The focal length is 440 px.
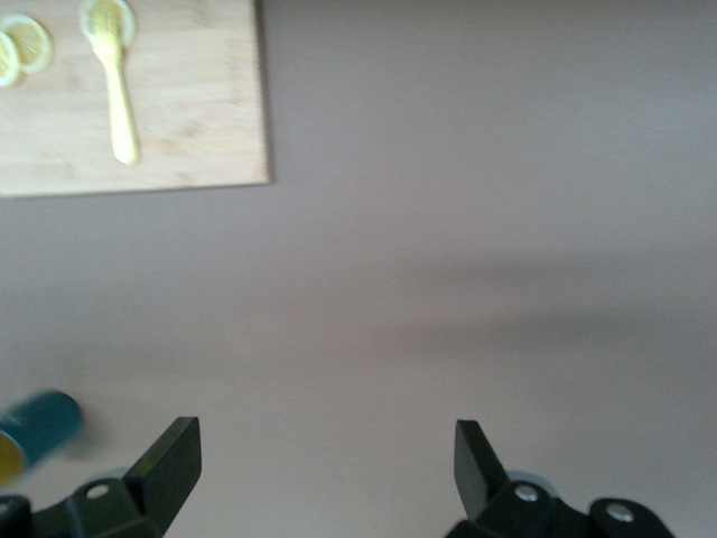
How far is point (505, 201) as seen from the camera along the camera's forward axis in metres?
0.50

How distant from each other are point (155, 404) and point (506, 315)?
47.0cm

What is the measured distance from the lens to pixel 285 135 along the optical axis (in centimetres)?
50.0

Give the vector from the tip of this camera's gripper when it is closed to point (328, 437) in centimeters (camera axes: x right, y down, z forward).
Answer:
(-3.2, 15.8, 40.1)

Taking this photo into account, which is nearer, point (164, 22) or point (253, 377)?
point (164, 22)

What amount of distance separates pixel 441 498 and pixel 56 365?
0.54 metres

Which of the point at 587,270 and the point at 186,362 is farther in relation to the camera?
the point at 186,362

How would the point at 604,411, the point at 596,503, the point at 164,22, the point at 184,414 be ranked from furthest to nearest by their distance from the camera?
the point at 184,414 → the point at 604,411 → the point at 164,22 → the point at 596,503

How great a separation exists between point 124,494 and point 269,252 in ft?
1.41

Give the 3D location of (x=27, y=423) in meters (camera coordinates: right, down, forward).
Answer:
(-0.401, 0.183, 0.516)

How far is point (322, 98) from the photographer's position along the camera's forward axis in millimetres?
489

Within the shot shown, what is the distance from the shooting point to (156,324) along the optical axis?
55.3 cm

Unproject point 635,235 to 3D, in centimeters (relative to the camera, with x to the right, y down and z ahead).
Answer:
(31.4, -4.0, 49.2)

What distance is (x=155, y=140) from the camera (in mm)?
503

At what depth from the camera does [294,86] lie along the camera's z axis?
490 millimetres

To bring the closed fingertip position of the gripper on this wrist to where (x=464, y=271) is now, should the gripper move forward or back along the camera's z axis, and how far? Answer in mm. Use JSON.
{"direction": "forward", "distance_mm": 350}

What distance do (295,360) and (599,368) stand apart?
37.4cm

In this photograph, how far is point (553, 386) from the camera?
53.0cm

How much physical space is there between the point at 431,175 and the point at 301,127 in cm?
15.9

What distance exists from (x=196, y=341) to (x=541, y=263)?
1.429ft

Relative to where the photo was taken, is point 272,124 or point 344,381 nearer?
point 272,124

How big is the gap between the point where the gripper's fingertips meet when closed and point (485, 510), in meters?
0.07

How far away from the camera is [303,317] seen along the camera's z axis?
0.54 m

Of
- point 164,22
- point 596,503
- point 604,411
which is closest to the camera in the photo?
point 596,503

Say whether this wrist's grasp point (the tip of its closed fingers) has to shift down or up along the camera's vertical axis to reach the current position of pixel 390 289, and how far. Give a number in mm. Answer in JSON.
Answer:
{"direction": "up", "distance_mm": 37}

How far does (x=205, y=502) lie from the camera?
59.5 cm

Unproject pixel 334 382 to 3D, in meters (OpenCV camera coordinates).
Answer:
(-0.034, 0.142, 0.551)
